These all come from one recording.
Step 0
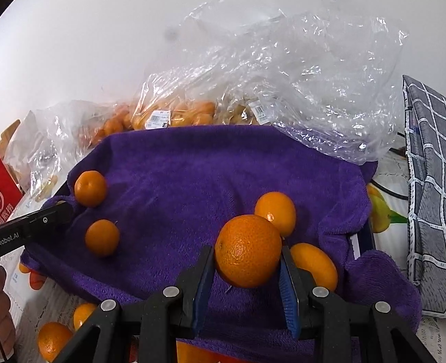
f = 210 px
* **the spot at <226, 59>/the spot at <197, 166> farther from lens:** spot at <226, 59>
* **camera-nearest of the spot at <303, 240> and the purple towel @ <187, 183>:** spot at <303, 240>
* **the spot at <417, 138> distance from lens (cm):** 16.5
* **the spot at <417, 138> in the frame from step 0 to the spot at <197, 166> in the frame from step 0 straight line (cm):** 26.9
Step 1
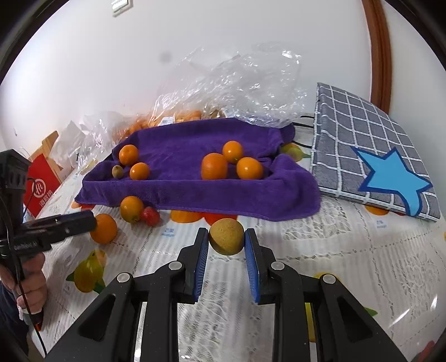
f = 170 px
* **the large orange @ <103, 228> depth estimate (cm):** 16.3
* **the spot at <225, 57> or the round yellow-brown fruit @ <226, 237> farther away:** spot at <225, 57>
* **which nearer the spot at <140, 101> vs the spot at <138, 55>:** spot at <138, 55>
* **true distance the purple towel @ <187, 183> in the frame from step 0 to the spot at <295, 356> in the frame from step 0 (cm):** 18.7
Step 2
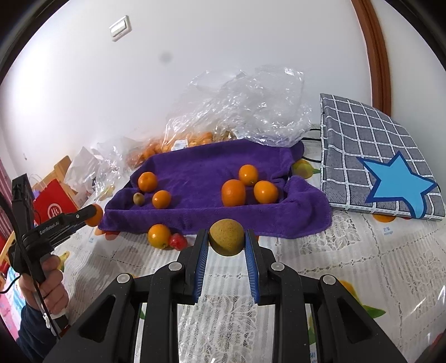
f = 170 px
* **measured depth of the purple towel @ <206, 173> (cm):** 34.0
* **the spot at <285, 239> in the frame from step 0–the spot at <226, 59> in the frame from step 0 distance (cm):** 29.5
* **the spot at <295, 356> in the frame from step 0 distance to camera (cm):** 7.2
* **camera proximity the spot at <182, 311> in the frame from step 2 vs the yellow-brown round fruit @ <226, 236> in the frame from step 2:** yellow-brown round fruit @ <226, 236> in the frame from step 2
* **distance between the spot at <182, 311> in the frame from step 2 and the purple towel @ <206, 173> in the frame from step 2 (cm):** 25.3
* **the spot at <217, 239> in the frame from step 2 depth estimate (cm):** 11.3
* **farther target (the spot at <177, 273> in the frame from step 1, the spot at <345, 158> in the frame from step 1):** spot at <345, 158> in the frame from step 1
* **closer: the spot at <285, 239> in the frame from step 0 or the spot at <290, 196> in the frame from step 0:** spot at <285, 239> in the frame from step 0
